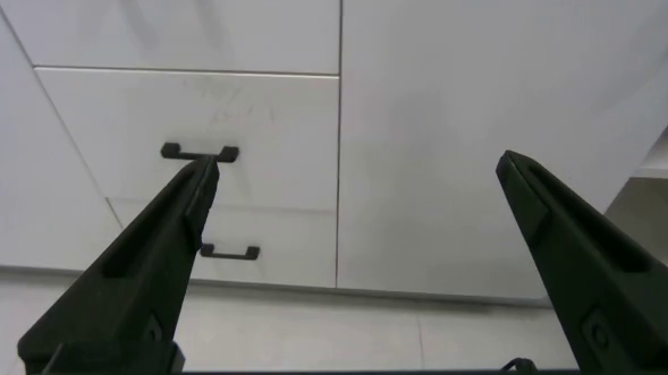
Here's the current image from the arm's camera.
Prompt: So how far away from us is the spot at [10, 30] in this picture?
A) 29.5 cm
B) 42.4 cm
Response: B)

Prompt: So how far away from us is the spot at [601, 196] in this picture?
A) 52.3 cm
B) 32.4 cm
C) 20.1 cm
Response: A)

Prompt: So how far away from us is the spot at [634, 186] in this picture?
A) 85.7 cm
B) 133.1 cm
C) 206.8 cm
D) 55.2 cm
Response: A)

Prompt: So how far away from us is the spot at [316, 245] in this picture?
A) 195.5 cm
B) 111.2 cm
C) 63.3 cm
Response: C)

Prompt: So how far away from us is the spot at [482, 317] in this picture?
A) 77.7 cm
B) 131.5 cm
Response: A)

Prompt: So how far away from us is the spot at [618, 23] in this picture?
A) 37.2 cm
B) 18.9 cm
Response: A)

